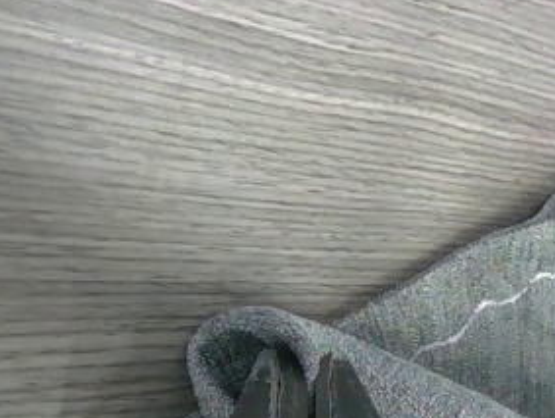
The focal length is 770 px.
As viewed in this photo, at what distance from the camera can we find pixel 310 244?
166mm

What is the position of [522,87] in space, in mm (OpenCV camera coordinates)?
(61, -30, 191)

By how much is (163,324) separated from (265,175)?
0.117 feet

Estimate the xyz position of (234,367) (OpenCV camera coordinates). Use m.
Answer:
(-0.009, 0.032, 0.155)

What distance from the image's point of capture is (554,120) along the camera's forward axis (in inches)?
7.93

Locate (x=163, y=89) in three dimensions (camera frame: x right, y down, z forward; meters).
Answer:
(-0.020, -0.021, 0.140)

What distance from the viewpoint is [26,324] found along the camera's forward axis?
5.33 inches

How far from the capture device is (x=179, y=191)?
14.6 cm

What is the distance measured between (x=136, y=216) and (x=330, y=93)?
0.048 m

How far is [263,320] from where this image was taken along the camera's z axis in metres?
0.155

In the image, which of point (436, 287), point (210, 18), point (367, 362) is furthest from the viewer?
point (436, 287)

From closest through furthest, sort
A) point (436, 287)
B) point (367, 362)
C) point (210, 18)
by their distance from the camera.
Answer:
1. point (210, 18)
2. point (367, 362)
3. point (436, 287)

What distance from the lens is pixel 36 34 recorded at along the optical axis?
12.6 cm

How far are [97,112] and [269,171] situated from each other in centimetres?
3.7

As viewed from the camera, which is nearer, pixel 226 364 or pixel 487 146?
pixel 226 364

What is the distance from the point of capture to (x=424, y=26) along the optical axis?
16.9 centimetres

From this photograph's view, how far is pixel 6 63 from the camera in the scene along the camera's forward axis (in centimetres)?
12.5

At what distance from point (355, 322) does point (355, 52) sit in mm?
60

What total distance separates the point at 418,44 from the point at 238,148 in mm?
49

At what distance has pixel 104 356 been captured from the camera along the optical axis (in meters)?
0.145

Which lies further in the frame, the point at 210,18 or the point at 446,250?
the point at 446,250

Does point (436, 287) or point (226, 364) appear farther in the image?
point (436, 287)
